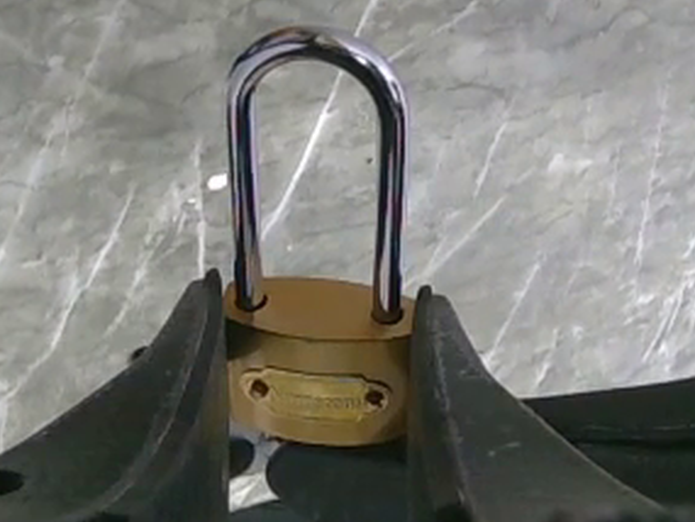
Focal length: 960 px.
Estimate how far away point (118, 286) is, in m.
0.303
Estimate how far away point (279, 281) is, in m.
0.152
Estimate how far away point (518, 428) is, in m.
0.092
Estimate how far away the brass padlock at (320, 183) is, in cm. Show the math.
True size ≈ 6.5 cm
Edges: (320, 32), (320, 445)
Size in pixels = 445 − 32 = 413 px
Depth = focal length × true size ÷ size in pixels = 960 × 6.5 ÷ 413 = 15.1 cm
